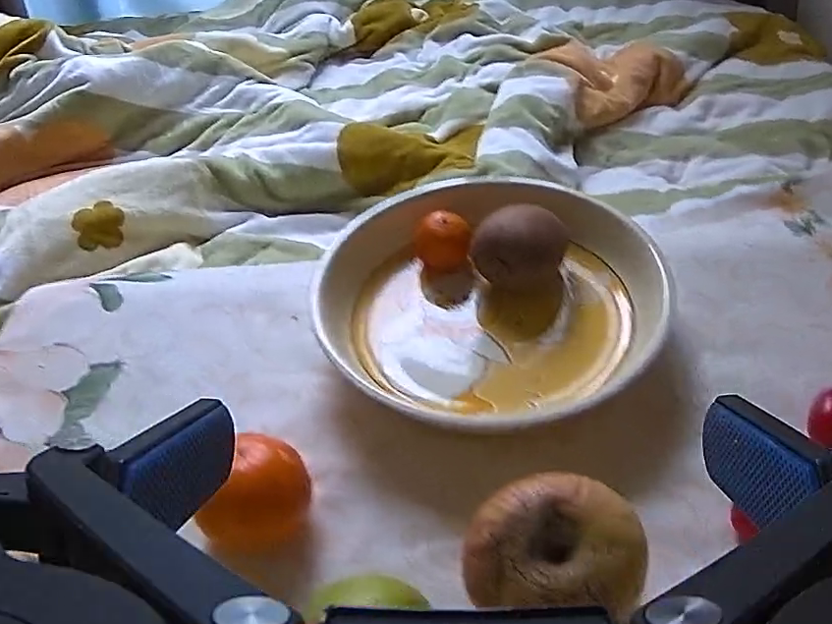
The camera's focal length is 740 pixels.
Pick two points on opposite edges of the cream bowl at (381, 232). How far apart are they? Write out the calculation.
True size ≈ 19.0 cm
Edges: (313, 310), (673, 300)
Size in pixels = √((673 - 313)² + (310 - 300)²) = 360 px
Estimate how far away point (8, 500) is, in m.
0.083
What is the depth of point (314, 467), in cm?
34.1
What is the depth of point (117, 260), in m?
0.748
